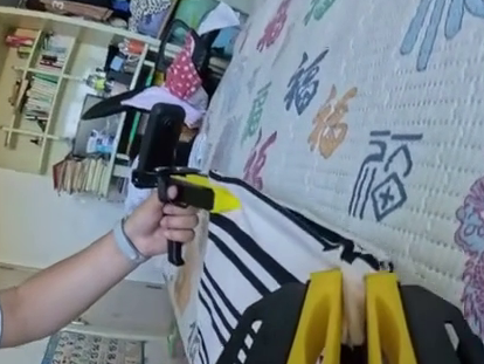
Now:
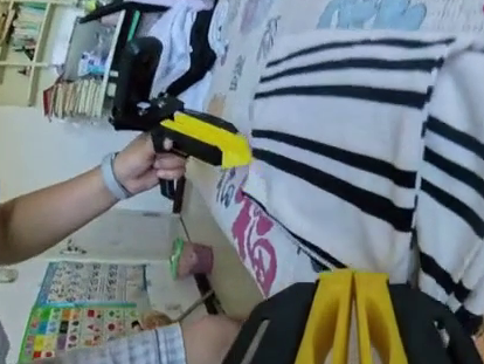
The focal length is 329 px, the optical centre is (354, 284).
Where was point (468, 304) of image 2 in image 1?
out of view
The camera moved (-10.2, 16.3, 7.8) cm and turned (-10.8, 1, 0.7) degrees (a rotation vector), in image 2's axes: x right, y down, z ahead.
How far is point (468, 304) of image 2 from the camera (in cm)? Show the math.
Match in image 1: out of view, so can't triangulate
Depth ≈ 16.1 cm
